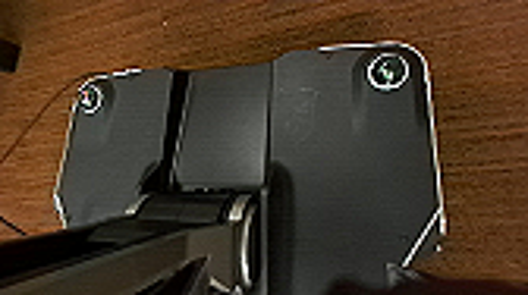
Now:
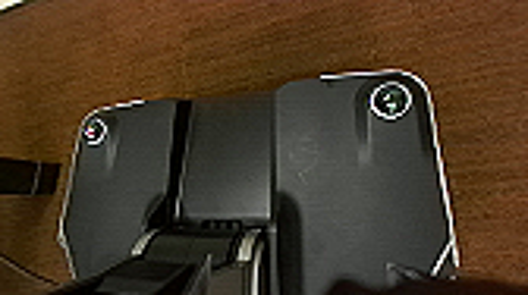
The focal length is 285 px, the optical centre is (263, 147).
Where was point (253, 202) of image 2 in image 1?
[246, 171]
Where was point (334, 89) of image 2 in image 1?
[332, 60]
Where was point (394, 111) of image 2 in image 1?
[391, 82]
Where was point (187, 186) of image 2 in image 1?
[180, 157]
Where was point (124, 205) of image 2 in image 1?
[119, 172]
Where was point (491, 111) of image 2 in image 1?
[487, 91]
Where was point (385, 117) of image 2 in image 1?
[381, 89]
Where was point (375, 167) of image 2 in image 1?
[368, 136]
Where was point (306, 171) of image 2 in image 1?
[300, 138]
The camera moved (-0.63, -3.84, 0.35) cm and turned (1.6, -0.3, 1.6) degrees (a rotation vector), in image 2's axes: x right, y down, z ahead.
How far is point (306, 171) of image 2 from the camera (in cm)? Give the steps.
Same point in image 1: (300, 138)
Lens distortion: small
Corrected for the turn = (300, 138) rotated by (-1.6, 0.3, -1.6) degrees = (301, 145)
Shift in y = 145 - 171 = -26 px
Pixels from centre = 145 - 147 = -2 px
Depth = (focal length * move down - pixels from centre * move ahead) / shift = (285 * (-3.84) - (-2) * 0.35) / (-26) = (-1094.4 - (-0.7)) / (-26) = -1093.7 / (-26) = 42.1 cm
